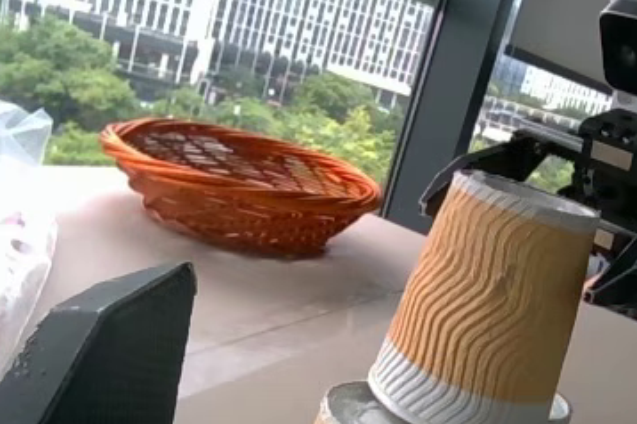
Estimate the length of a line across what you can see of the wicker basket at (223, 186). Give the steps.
Physical size ≈ 20.9 cm
Opposite edges: (114, 159), (354, 219)
Apparent size = sqrt((354 - 114)^2 + (219 - 159)^2) = 247 px
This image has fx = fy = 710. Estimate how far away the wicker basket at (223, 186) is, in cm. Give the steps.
Distance from the camera = focal length * physical size / apparent size = 710 * 20.9 / 247 = 60.1 cm
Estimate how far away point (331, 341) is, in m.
0.495
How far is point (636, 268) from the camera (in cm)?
24.5
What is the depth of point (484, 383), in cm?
23.7
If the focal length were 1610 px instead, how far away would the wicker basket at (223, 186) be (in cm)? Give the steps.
Distance from the camera = focal length * physical size / apparent size = 1610 * 20.9 / 247 = 136.2 cm
